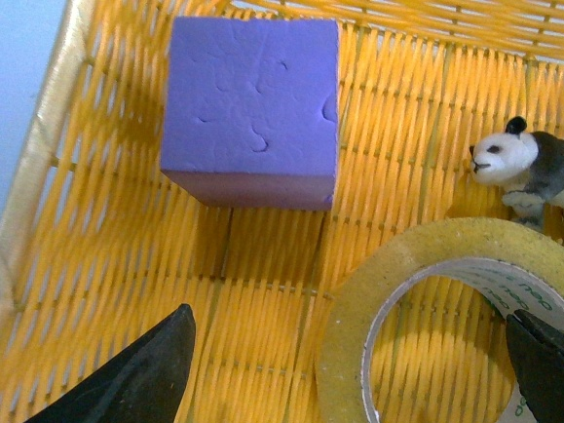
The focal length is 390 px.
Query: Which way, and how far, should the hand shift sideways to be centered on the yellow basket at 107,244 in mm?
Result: left by 91 millimetres
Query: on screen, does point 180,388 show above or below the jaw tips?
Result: below
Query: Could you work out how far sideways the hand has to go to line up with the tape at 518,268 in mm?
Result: right by 64 millimetres
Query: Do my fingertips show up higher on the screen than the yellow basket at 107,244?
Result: no
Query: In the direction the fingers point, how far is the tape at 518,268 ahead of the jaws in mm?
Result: 34 millimetres
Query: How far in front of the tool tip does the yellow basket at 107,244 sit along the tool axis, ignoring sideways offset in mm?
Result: 57 millimetres
